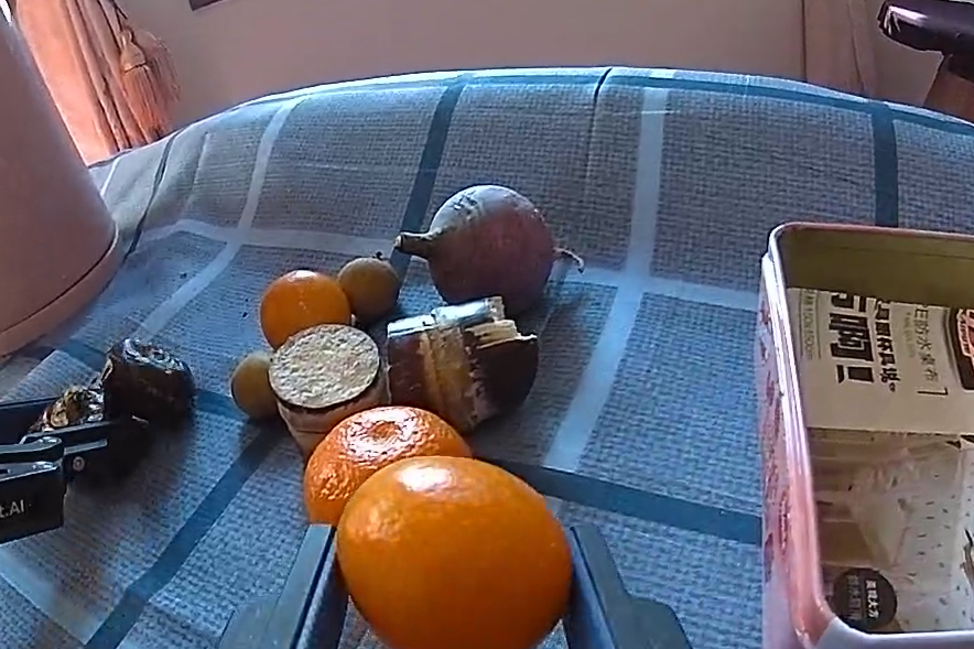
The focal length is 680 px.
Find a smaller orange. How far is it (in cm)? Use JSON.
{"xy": [375, 437], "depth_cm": 17.7}
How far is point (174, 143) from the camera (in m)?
0.41
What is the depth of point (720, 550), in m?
0.17
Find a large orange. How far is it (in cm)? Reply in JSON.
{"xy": [448, 552], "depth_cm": 10.1}
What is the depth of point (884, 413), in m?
0.19
